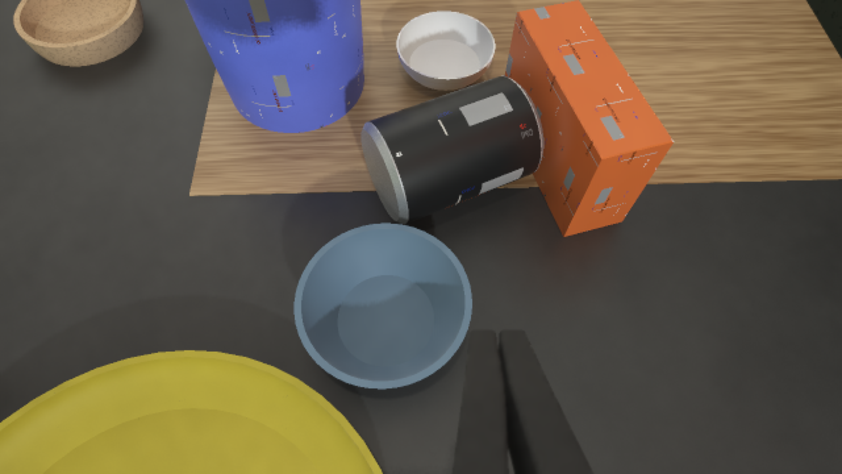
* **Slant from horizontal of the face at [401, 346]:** 0°
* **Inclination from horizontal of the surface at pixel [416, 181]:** 52°
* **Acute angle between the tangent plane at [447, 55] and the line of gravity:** 90°
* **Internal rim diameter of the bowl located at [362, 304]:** 0.098m
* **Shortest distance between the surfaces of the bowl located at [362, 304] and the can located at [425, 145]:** 0.007m
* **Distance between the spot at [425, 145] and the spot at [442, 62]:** 0.159m
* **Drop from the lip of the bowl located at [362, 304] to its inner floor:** 0.032m
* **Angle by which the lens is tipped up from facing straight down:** 30°
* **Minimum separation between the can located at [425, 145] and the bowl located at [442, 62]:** 0.030m
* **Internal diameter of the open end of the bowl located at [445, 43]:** 0.079m
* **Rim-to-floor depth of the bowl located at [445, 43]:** 0.021m
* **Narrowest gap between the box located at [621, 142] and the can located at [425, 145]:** 0.005m
